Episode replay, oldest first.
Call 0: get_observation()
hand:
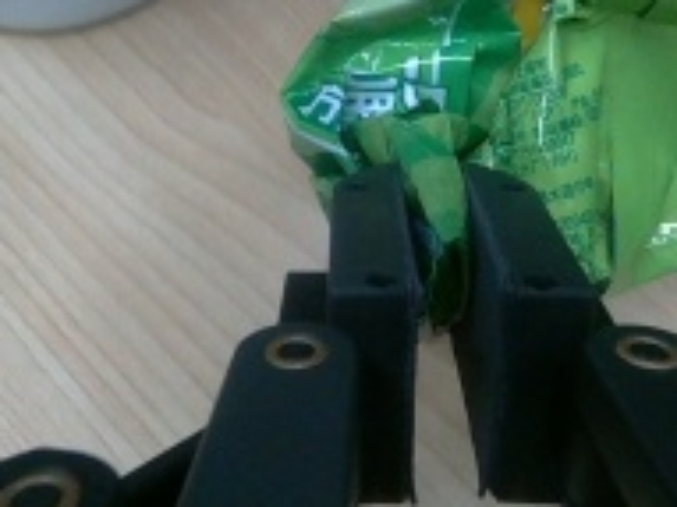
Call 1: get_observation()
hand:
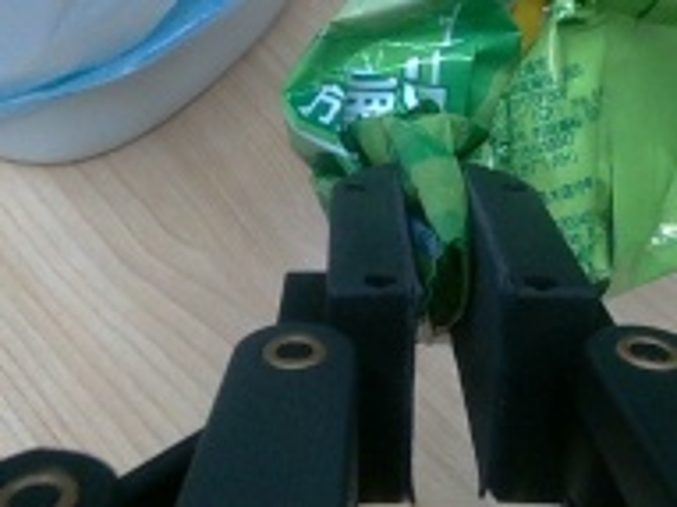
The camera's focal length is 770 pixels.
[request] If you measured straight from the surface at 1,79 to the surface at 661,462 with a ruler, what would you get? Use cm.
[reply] around 21.2 centimetres
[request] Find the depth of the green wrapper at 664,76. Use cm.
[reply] around 12.1 centimetres
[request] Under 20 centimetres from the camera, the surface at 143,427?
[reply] no
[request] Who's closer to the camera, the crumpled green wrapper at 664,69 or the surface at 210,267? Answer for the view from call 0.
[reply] the crumpled green wrapper at 664,69
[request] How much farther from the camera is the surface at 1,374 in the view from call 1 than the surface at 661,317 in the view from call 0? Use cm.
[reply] 3.9 centimetres
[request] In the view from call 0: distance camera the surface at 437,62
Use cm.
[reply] around 11.9 centimetres
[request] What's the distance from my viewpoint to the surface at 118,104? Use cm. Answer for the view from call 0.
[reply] around 22.3 centimetres
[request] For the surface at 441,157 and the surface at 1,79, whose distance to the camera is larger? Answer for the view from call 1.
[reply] the surface at 1,79
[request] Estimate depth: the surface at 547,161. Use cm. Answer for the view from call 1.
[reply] around 12.0 centimetres
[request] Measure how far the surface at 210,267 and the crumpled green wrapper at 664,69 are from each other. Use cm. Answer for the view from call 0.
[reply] around 12.2 centimetres
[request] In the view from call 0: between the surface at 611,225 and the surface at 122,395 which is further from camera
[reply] the surface at 122,395
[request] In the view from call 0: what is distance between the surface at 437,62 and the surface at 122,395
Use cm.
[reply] around 11.2 centimetres
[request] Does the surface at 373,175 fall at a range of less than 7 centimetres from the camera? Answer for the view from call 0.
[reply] no
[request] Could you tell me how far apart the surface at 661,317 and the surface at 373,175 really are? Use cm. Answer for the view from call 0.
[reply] around 12.6 centimetres
